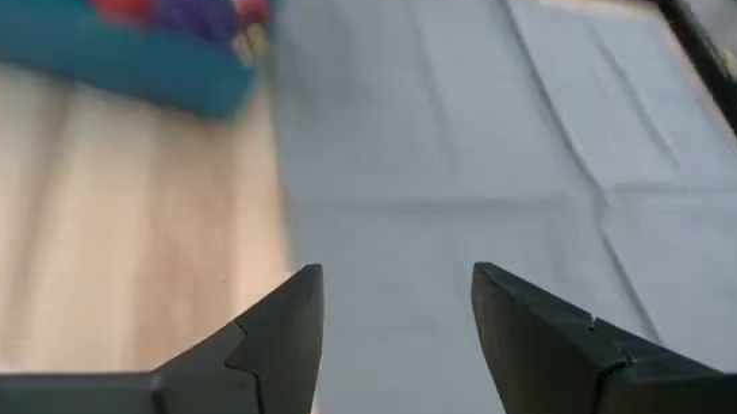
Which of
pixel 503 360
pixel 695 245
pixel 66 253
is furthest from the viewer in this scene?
pixel 695 245

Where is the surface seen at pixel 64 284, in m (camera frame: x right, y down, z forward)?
(-0.154, 0.039, 0.216)

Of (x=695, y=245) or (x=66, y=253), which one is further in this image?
(x=695, y=245)

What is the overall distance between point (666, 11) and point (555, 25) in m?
0.21

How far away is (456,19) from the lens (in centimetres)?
43.9

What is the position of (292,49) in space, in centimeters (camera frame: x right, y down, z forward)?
(-6.1, -12.6, 34.9)

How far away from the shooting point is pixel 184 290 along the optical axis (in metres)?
0.23

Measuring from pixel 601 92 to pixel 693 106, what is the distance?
12.8 centimetres

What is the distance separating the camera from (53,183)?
24.0 cm

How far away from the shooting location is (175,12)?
26.0 centimetres

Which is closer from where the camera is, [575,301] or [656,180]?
[575,301]

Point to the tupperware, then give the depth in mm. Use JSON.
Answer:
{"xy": [100, 26], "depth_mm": 236}

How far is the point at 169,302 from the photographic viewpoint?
22.6cm

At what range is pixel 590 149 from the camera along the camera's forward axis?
39.2 centimetres

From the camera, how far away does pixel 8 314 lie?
0.20m

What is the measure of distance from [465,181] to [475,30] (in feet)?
0.64

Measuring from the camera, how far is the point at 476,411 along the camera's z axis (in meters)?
0.24

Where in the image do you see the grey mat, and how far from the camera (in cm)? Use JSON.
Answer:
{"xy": [491, 134], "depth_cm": 36.5}

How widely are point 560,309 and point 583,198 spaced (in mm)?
312
